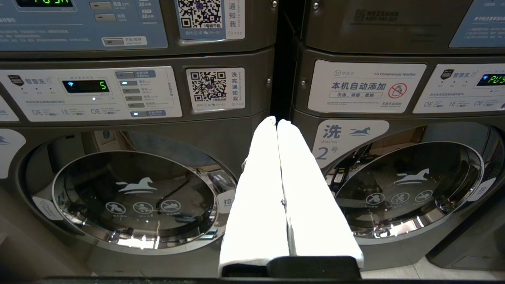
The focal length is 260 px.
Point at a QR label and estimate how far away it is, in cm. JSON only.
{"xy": [216, 85], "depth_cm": 47.2}
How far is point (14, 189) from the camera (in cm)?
67.2
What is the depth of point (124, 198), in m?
0.694
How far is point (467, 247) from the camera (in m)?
1.014
